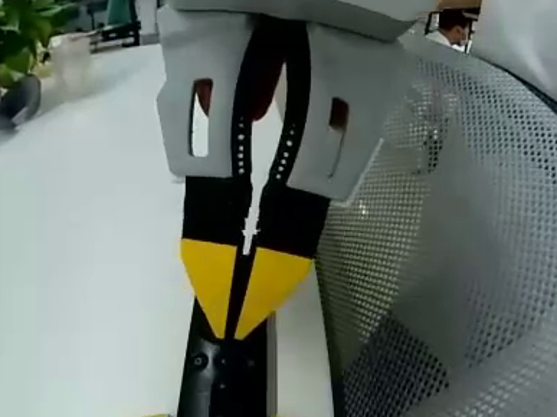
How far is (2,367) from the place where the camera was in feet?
0.328

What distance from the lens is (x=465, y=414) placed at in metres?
0.114

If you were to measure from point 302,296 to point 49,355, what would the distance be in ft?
0.497

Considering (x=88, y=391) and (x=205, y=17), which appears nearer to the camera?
(x=205, y=17)

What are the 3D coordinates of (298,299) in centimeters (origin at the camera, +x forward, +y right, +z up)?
(17.1, 1.2, -5.2)

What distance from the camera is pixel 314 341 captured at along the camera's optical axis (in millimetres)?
150

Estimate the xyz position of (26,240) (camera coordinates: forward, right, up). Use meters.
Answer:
(0.181, -0.198, -0.016)

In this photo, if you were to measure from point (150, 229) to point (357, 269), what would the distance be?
15.6 centimetres

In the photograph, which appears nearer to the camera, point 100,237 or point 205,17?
point 205,17

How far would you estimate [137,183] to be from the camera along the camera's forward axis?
0.827 feet

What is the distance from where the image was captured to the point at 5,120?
33.7cm

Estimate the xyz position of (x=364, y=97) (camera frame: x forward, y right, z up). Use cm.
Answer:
(9.6, 3.0, 3.8)

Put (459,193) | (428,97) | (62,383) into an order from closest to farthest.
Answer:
(62,383) < (459,193) < (428,97)

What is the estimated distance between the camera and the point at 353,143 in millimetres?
102

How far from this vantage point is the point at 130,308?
0.151 metres

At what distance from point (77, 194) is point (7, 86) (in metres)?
0.431

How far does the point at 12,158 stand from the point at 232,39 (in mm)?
397

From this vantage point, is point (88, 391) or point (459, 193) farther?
point (459, 193)

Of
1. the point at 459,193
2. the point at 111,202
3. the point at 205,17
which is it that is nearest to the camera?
the point at 205,17

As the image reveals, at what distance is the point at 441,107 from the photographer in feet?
0.566

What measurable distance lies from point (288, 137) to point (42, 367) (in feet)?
0.548

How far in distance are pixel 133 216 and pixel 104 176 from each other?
8.2 cm

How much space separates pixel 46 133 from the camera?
358 millimetres
